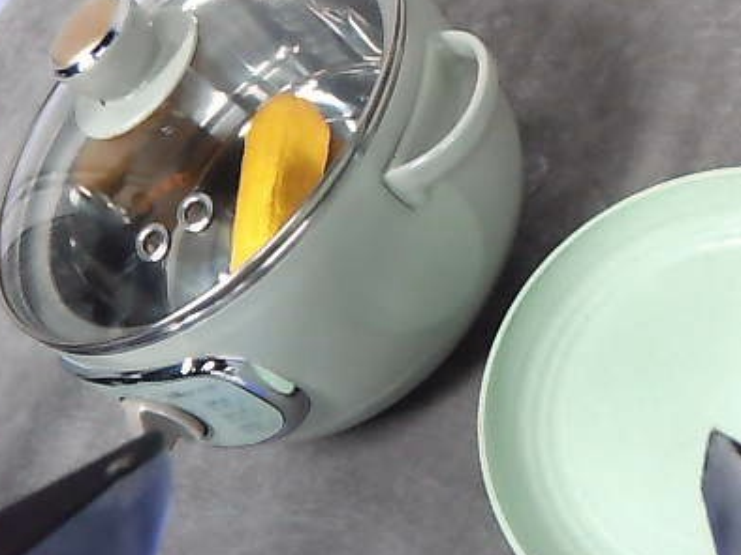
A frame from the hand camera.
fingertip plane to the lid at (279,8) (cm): 34.4
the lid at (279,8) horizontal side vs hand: left
